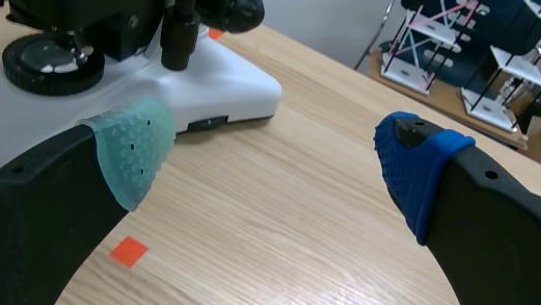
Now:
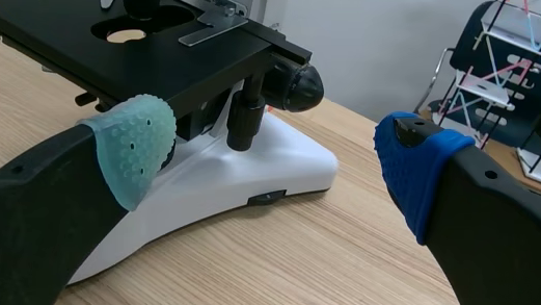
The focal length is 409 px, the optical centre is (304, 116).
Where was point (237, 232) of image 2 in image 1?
[177, 158]
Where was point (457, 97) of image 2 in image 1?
[406, 37]
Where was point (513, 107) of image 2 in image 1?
[459, 49]
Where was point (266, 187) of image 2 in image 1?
[206, 113]
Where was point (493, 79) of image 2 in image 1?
[442, 19]
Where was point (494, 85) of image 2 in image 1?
[442, 26]
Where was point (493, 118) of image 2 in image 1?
[440, 58]
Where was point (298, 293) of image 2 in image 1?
[239, 213]
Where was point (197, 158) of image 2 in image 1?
[130, 80]
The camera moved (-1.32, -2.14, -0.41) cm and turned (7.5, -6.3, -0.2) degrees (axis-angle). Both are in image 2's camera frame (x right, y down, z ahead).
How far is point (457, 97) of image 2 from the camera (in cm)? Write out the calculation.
Same point in image 1: (406, 37)
Lens distortion: small
Without the rotation = (406, 37) rotated by (-7.5, 6.3, 0.2) degrees = (453, 90)
Parallax in y = 90 - 97 = -7 px, too small to triangulate
Depth by eye ~ 125.1 cm
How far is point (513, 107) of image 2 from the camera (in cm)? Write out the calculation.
Same point in image 1: (459, 49)
Lens distortion: small
Without the rotation = (459, 49) rotated by (-7.5, 6.3, 0.2) degrees = (511, 102)
Parallax in y = 102 - 107 = -5 px, too small to triangulate
Depth by eye ~ 130.8 cm
